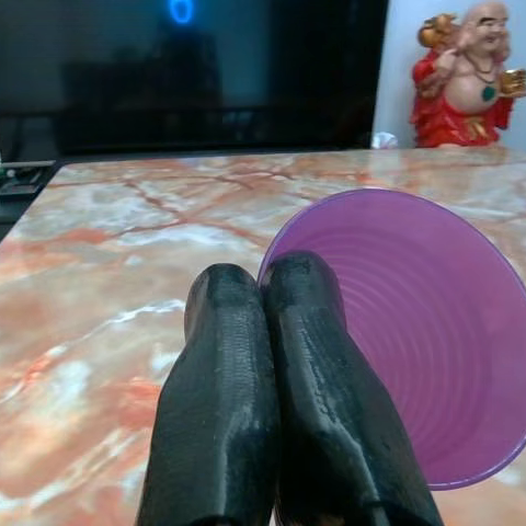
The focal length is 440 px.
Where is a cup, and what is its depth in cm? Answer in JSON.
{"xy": [430, 352], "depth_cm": 13.9}
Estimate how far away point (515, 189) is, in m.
0.635
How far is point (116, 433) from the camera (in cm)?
24.4
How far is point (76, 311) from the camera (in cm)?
35.6
